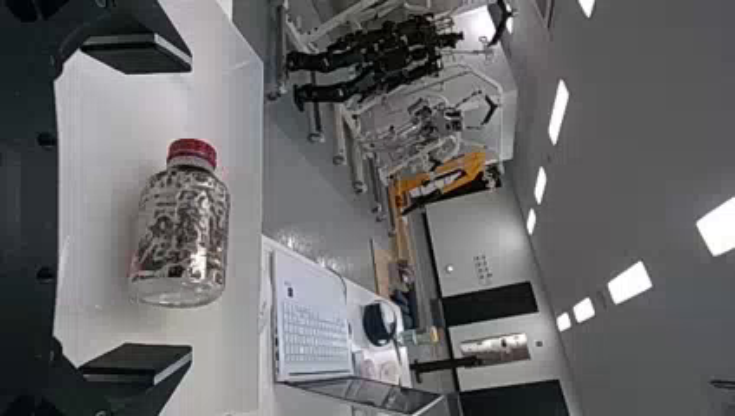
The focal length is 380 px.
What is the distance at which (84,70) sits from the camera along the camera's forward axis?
28.6cm

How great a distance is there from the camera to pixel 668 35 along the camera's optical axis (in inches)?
111.28

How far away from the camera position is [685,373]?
3.351 m

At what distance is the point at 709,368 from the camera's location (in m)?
3.031

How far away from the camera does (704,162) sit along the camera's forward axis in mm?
2690

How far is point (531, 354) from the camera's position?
7278mm

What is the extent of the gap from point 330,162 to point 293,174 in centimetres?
87.3

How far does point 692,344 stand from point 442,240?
4847 millimetres

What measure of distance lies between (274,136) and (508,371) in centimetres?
700.2

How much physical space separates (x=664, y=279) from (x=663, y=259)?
0.205 meters

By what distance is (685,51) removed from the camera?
8.809 ft

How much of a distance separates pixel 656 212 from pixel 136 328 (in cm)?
411.5

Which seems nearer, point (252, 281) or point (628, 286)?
point (252, 281)

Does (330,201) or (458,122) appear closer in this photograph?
(330,201)

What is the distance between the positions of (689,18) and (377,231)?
336.3 centimetres

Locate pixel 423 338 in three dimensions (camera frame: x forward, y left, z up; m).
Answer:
(1.514, -0.206, -0.534)

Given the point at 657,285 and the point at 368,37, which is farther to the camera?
the point at 657,285

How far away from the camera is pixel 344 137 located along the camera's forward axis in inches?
148.04

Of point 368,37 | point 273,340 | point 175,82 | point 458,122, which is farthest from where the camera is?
point 458,122

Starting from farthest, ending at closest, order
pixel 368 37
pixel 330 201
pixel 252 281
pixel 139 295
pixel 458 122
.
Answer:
pixel 458 122, pixel 330 201, pixel 368 37, pixel 252 281, pixel 139 295

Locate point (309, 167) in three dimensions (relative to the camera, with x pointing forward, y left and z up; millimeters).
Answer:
(2974, 498, 310)

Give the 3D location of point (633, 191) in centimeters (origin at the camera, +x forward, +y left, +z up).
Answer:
(365.7, -255.7, 14.7)

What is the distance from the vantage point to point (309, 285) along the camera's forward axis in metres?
0.848
